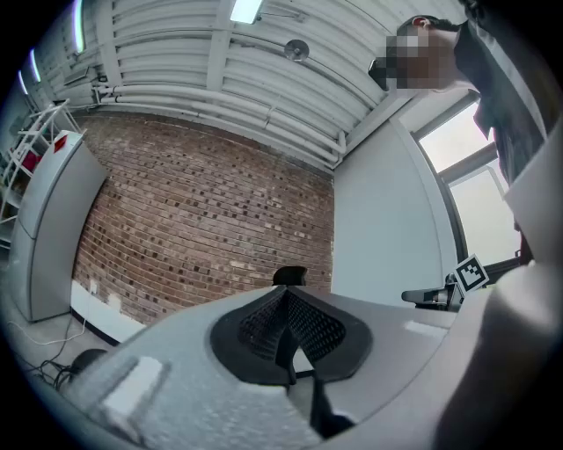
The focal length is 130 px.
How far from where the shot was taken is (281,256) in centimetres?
118.9

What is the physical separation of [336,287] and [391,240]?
70.6 cm

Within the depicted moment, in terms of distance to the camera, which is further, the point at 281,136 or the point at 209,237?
the point at 281,136

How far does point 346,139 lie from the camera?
1.534 m

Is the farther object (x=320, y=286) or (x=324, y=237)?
(x=324, y=237)

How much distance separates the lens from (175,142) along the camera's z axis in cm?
108.8

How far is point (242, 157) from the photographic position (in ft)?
4.442

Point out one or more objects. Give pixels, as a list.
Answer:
- window [471,176]

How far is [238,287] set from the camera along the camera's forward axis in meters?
0.973

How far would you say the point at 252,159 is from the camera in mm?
1396

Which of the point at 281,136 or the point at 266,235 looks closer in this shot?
the point at 266,235

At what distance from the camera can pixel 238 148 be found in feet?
4.524

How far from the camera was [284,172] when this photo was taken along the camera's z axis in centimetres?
151.0

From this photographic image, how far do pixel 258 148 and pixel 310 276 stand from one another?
1.561 meters

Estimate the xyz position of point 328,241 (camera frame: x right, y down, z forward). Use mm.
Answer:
(517, 235, 1443)

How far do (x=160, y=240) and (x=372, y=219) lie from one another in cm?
181.6

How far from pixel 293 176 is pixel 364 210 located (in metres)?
0.882

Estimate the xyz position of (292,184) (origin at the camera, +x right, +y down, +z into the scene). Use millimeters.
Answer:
(113, -422, 1500)
